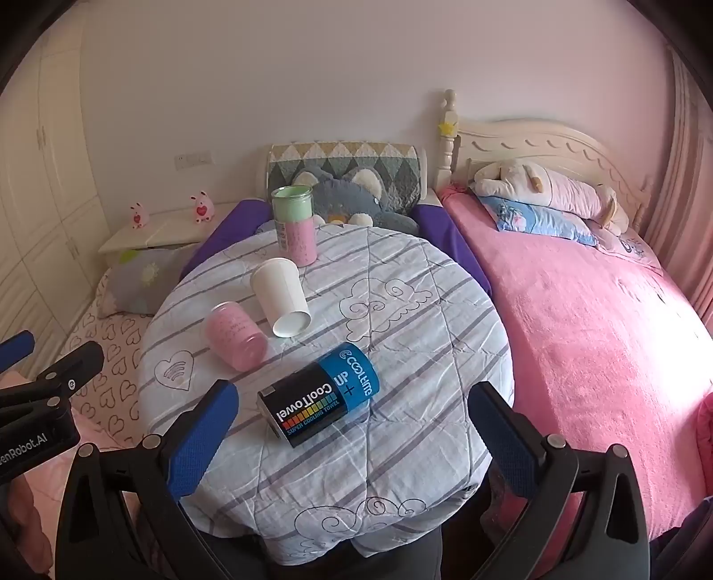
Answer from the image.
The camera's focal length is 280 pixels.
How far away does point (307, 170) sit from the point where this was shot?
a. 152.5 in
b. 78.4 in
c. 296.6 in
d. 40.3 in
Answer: d
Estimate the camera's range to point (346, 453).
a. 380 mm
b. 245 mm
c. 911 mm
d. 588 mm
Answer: b
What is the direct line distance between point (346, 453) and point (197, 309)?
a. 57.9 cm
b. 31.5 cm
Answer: b
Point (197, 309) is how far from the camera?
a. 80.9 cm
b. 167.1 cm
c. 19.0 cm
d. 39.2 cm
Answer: d
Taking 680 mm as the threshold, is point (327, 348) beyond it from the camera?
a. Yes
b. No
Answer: b
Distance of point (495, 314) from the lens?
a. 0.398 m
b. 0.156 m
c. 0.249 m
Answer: a
